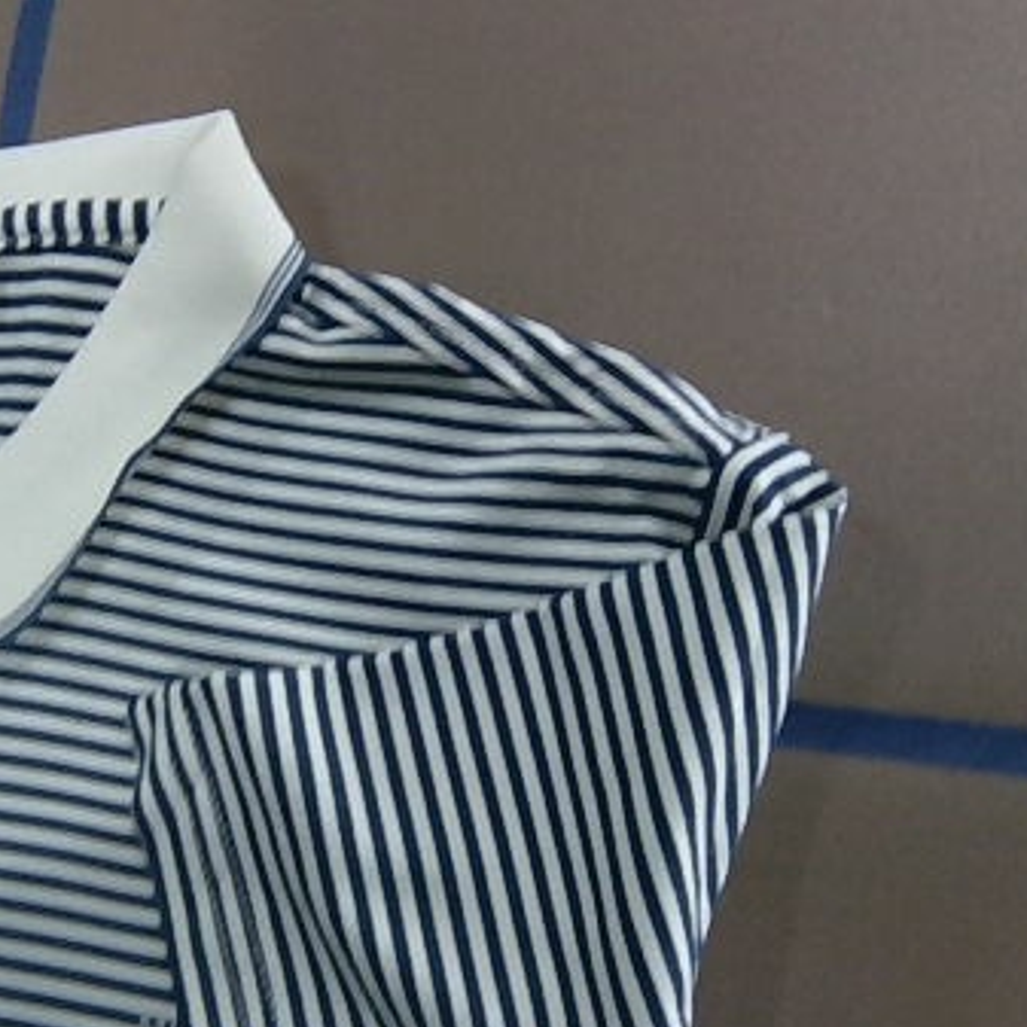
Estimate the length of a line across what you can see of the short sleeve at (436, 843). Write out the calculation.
Actual size ≈ 12.2 cm
Edges: (143, 794), (717, 891)
Size in pixels = √((717 - 143)² + (891 - 794)²) = 582 px
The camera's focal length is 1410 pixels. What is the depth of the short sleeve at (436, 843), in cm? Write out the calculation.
Distance from the camera = focal length × actual size / size in pixels = 1410 × 12.2 / 582 = 29.6 cm
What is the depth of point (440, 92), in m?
0.335
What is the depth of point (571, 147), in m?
0.325
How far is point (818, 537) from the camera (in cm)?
27.4
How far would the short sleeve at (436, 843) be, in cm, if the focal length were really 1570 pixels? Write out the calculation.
Distance from the camera = focal length × actual size / size in pixels = 1570 × 12.2 / 582 = 32.9 cm
